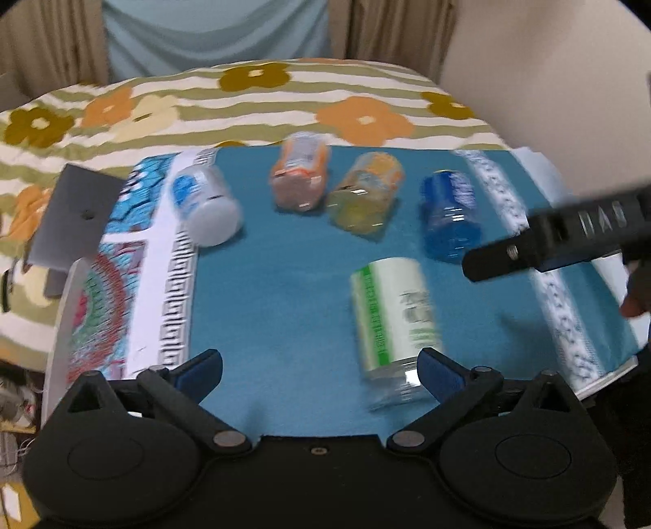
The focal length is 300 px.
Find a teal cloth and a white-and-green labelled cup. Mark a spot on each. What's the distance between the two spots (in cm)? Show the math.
Teal cloth: pixel (277, 293), depth ~ 27.6 cm
White-and-green labelled cup: pixel (393, 322), depth ~ 20.6 cm
Offset in the image plane ~ 9.1 cm
Depth offset = 27.6 - 20.6 = 7.0 cm
Straight-line distance = sqrt(offset in the image plane**2 + depth offset**2) = sqrt(9.1**2 + 7.0**2) = 11.5 cm
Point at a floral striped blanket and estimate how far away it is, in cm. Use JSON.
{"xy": [252, 106], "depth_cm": 77.4}
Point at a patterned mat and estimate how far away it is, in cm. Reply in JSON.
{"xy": [122, 293], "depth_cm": 26.2}
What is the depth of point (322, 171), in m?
0.30
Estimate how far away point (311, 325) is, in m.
0.26
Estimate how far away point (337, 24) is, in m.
1.02
